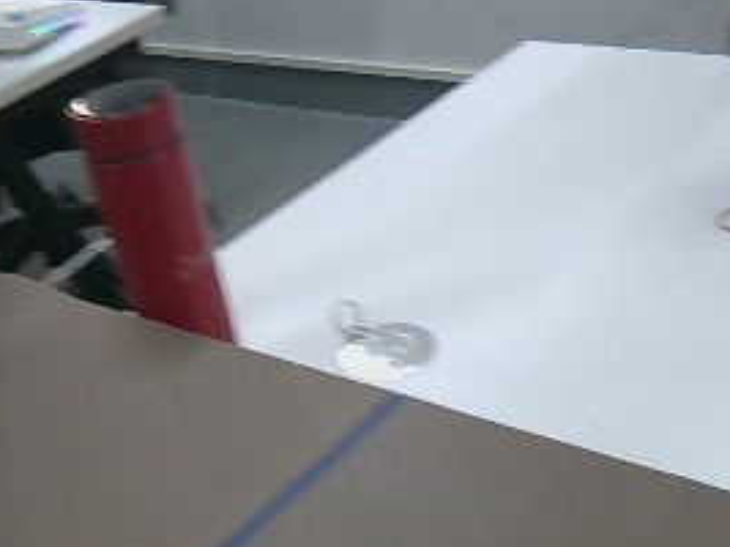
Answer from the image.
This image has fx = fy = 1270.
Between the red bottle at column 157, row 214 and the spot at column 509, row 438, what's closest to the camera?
The spot at column 509, row 438.
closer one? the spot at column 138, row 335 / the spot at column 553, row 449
The spot at column 553, row 449.
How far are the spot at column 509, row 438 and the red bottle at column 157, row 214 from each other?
Approx. 25.8 cm.
